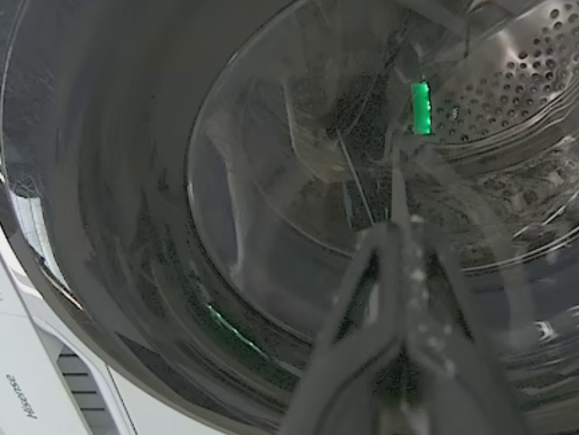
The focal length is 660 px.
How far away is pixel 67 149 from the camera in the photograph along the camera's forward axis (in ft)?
1.071

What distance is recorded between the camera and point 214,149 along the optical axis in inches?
13.73

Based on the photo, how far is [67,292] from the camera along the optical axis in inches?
15.60

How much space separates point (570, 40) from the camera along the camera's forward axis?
1.072 feet

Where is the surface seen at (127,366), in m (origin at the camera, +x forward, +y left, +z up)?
(0.432, 0.100, -0.092)

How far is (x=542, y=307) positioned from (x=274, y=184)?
203 mm

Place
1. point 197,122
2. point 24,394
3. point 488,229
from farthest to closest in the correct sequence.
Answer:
point 24,394, point 488,229, point 197,122

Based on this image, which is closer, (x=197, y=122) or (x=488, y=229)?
(x=197, y=122)

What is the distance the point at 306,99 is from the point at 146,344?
0.590 feet

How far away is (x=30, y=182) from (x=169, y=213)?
6.7cm

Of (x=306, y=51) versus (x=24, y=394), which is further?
(x=24, y=394)

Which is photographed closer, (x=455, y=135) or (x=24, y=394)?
(x=455, y=135)

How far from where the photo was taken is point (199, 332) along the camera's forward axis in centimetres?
41.9

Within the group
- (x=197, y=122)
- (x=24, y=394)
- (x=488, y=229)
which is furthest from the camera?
(x=24, y=394)

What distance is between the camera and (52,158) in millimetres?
332

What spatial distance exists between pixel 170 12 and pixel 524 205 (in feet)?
0.815

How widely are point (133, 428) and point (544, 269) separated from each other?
0.347 meters

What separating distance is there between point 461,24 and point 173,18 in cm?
14.8

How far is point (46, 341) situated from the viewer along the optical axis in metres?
0.516

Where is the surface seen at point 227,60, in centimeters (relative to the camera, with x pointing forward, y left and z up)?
(30.0, 2.7, 7.0)

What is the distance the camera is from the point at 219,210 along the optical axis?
1.254 feet

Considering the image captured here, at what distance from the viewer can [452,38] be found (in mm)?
340

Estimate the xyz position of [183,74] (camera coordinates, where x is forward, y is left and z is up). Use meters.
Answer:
(0.298, 0.046, 0.063)
